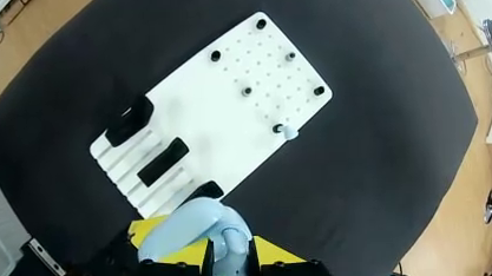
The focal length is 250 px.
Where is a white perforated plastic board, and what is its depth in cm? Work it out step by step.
Pixel: (204, 107)
Opposite edges: (173, 73), (250, 173)
Apparent span = √((250 - 173)² + (173 - 73)²) = 126 px
Physical span ≈ 15.8 cm
Depth = focal length · physical span / apparent span = 250 · 15.8 / 126 = 31.3 cm
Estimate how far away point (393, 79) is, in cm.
35.5
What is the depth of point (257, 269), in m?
0.09
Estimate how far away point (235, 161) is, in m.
0.30
